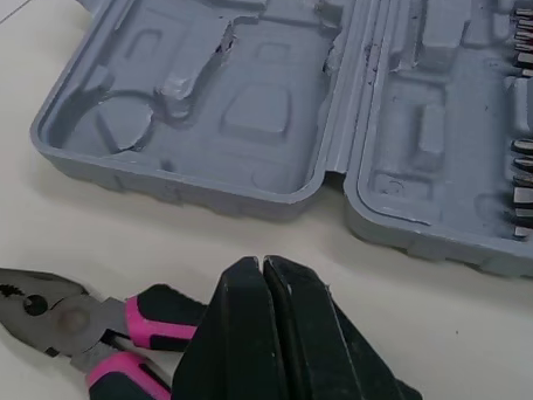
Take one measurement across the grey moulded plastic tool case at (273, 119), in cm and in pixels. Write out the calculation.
Real size ≈ 19.7 cm
Edges: (36, 119), (524, 119)
Size in pixels = 524 - 36 = 488 px
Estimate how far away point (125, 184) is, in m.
0.185
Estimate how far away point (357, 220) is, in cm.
16.4
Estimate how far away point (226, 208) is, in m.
0.179
